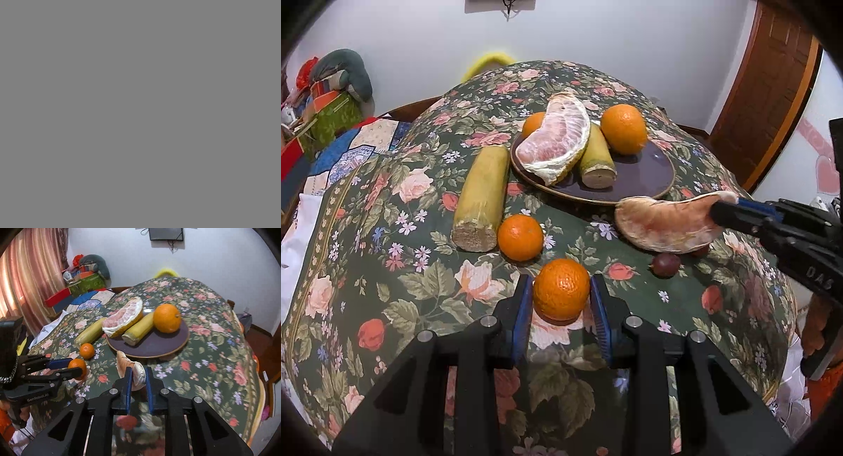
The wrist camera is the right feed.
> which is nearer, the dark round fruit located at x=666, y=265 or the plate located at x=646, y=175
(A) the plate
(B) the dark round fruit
B
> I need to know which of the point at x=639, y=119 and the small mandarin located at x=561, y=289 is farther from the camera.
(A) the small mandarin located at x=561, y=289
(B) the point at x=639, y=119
B
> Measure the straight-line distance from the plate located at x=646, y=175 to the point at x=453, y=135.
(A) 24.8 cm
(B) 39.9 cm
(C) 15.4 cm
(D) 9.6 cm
A
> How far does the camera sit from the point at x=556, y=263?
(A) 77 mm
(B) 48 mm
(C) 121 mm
C
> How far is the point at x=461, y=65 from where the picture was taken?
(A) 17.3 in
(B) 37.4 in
B
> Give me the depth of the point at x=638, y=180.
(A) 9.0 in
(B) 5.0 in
A
